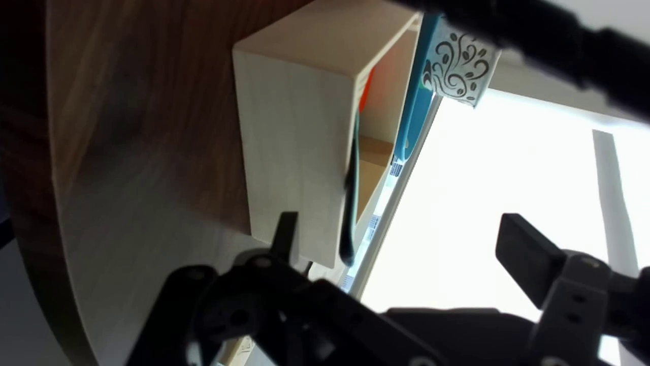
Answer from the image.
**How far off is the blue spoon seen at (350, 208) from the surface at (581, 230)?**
The direct distance between the surface at (581, 230) and the blue spoon seen at (350, 208) works out to 141 cm.

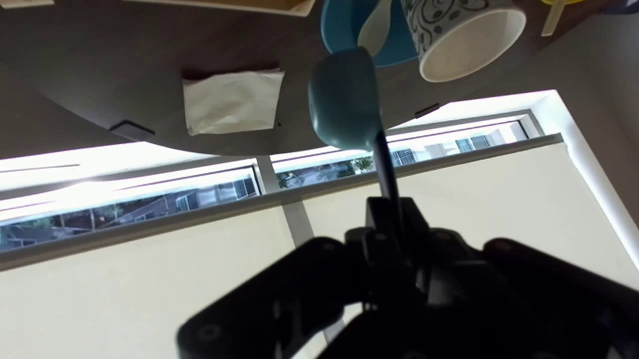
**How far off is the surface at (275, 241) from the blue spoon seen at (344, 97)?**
The direct distance between the blue spoon seen at (344, 97) and the surface at (275, 241) works out to 83 cm.

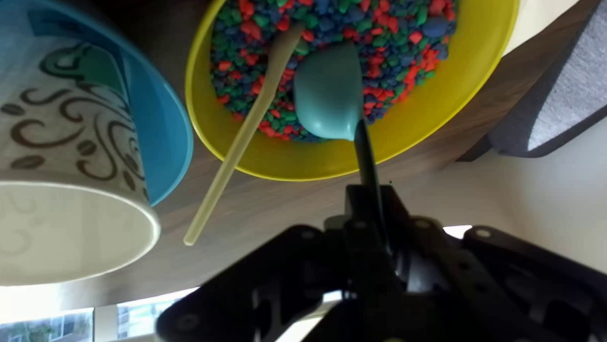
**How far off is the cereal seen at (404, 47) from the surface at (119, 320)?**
The direct distance between the surface at (119, 320) and the cereal seen at (404, 47) works out to 90 cm.

